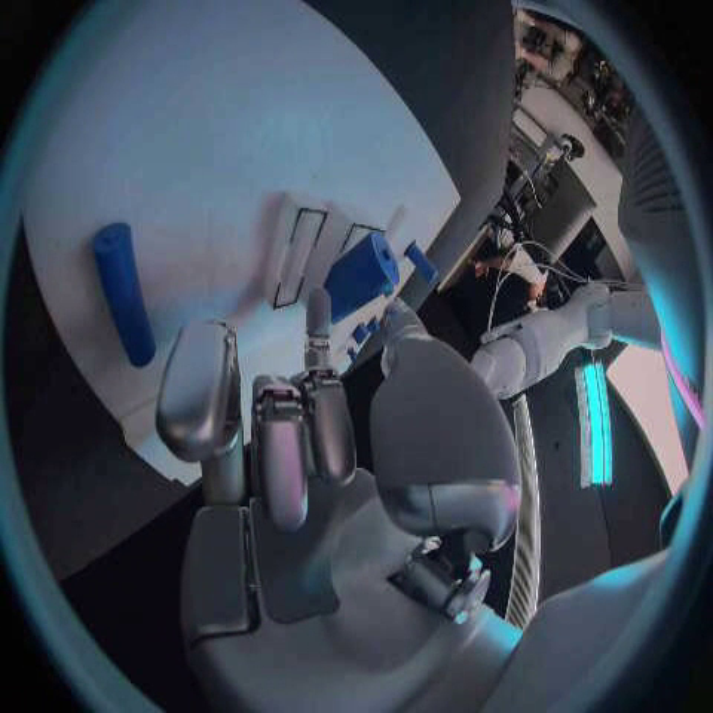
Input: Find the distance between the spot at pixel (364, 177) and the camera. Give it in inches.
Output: ~4.2 in
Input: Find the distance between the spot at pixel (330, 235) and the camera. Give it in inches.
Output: ~4.1 in
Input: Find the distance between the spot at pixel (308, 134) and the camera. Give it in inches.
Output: ~2.6 in
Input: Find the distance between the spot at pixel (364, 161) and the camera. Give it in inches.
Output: ~3.8 in
